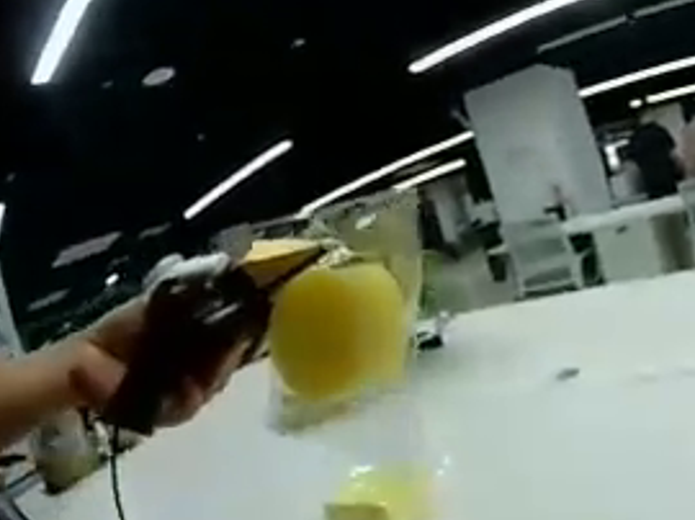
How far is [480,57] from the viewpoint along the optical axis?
5.312 m

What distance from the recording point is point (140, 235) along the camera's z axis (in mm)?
5954

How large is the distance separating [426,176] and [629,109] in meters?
2.365

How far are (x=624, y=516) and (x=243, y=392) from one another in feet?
4.488

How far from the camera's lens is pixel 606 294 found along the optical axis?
3.585 ft

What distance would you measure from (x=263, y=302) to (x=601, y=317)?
79.4 cm

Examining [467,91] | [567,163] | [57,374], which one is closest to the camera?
[57,374]

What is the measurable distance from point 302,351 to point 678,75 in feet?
20.277

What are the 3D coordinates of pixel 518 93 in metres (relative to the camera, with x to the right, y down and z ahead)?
(1.707, -1.823, 5.440)

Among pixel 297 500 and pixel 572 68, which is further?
pixel 572 68

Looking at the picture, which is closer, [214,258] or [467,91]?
[214,258]

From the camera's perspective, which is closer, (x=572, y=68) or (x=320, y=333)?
(x=320, y=333)

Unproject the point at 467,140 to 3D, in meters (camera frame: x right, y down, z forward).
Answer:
(1.238, -1.324, 5.752)

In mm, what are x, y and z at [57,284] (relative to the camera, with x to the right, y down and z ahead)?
(-3367, 107, 5638)

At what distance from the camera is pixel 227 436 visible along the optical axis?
1123mm

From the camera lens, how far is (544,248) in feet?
11.366

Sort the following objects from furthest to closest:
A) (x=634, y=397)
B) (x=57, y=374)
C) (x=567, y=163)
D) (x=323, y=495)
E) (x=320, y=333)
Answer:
1. (x=567, y=163)
2. (x=323, y=495)
3. (x=634, y=397)
4. (x=57, y=374)
5. (x=320, y=333)

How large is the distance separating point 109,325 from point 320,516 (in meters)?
0.338

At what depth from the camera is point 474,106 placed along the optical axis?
5.668 meters

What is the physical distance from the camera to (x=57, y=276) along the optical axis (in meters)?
5.645

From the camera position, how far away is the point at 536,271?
11.616 ft

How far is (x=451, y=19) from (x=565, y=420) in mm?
4264

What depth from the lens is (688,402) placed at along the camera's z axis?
46.1 centimetres
